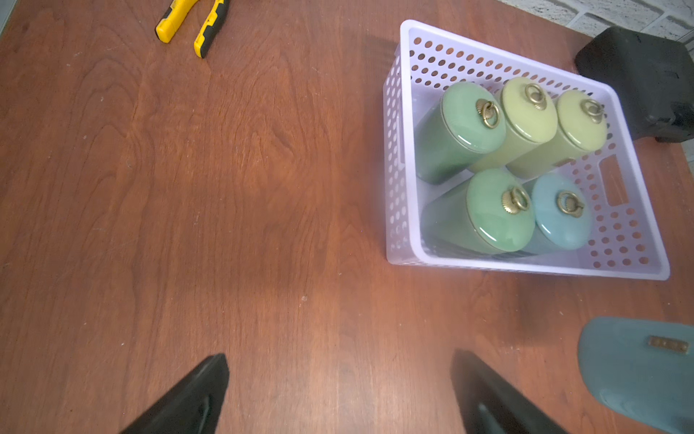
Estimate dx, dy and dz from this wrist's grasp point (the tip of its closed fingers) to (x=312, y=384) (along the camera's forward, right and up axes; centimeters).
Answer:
(14.1, -3.0, -9.8)

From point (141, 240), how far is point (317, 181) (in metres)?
0.180

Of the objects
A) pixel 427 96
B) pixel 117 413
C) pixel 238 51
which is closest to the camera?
pixel 117 413

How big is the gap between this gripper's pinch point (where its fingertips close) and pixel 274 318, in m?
0.165

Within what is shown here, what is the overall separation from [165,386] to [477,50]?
1.556 ft

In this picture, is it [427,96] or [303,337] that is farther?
[427,96]

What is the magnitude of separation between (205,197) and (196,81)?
0.433 feet

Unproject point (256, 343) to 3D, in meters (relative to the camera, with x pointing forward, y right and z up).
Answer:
(0.232, -0.082, -0.109)

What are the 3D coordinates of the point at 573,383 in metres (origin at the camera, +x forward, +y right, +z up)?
(0.310, 0.296, -0.194)

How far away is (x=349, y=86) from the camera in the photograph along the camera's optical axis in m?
0.331

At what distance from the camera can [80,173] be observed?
22.8 centimetres

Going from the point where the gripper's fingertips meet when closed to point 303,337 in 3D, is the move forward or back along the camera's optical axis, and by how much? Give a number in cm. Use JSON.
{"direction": "forward", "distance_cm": 14.8}

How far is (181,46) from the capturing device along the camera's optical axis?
28.3 centimetres

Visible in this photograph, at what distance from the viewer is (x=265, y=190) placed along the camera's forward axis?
26.8 cm

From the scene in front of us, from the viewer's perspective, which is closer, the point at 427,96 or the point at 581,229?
the point at 581,229

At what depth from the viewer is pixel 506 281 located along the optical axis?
319mm

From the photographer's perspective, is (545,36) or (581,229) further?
(545,36)

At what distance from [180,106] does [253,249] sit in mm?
169

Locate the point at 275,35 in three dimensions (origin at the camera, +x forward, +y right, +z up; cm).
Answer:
(31.9, -8.8, 22.9)

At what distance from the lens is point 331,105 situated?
316mm

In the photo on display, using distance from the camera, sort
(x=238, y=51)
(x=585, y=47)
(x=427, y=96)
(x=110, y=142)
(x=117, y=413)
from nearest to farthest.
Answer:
(x=117, y=413), (x=110, y=142), (x=238, y=51), (x=427, y=96), (x=585, y=47)

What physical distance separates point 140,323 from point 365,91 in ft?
1.147

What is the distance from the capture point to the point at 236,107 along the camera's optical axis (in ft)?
0.927

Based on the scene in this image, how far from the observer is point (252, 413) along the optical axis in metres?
0.218

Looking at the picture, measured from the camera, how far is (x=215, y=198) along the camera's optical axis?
9.95 inches

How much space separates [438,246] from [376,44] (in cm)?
29.1

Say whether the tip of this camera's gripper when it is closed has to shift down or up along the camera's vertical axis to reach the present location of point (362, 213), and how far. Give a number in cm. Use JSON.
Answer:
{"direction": "up", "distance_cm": 5.8}
